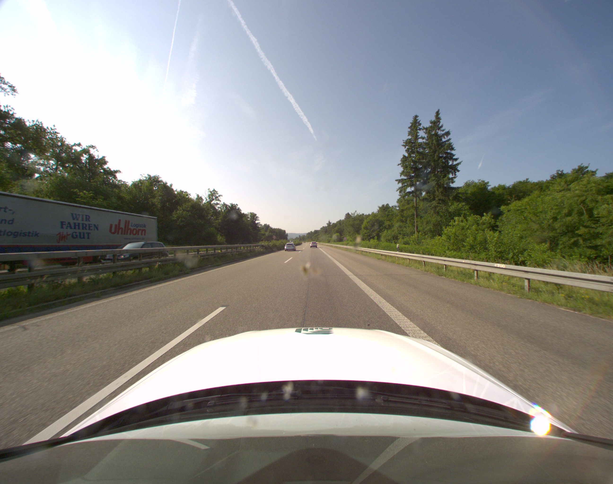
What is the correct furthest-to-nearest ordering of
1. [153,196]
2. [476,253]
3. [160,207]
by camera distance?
1. [160,207]
2. [153,196]
3. [476,253]

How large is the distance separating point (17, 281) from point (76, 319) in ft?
9.47

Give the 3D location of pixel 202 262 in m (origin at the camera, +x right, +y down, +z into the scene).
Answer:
(-6.66, 1.35, 14.07)

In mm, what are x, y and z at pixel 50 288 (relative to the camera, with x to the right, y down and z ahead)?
(-7271, 1311, 6401)

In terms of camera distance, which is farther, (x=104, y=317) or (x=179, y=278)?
(x=179, y=278)

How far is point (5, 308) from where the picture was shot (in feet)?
16.4

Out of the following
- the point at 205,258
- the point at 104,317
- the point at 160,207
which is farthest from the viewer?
the point at 160,207

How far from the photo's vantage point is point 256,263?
16.9m

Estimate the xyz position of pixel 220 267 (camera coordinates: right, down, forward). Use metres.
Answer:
(-5.96, 1.73, 15.05)

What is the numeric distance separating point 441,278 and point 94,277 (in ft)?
45.3

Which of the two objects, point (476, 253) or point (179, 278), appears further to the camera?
point (476, 253)

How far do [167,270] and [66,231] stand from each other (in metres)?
8.30

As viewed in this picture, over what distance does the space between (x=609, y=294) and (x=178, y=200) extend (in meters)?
78.4

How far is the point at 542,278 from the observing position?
232 inches

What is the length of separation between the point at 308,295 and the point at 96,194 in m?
52.4

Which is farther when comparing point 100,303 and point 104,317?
point 100,303

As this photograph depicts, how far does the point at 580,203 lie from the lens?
823 inches

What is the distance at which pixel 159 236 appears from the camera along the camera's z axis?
21677 millimetres

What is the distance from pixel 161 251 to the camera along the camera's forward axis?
1168 cm

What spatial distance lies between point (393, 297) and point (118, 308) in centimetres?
691

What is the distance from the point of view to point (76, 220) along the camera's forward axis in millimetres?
14070

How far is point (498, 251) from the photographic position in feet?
44.2

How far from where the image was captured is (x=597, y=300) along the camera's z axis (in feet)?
15.6
